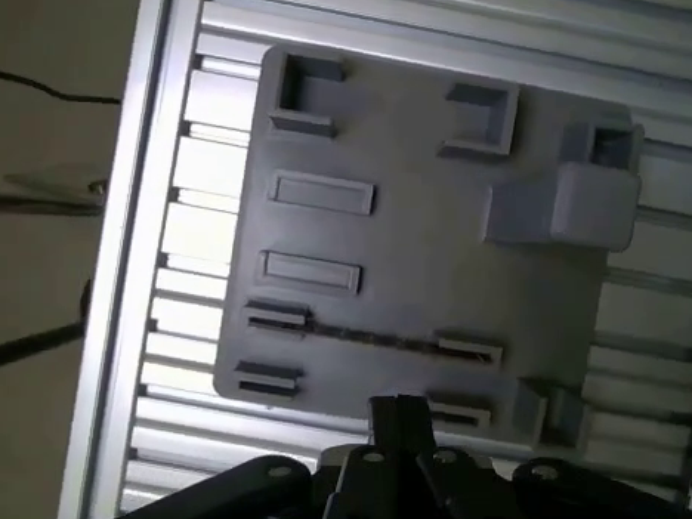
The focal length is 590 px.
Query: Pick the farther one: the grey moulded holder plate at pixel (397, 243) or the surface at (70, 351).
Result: surface at (70, 351)
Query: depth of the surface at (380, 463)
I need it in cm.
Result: 12.0
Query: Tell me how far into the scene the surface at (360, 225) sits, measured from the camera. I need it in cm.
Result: 33.9
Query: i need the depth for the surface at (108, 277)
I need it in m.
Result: 0.348
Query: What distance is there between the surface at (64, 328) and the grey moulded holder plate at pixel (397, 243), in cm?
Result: 71.1
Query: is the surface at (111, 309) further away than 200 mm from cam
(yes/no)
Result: Yes.
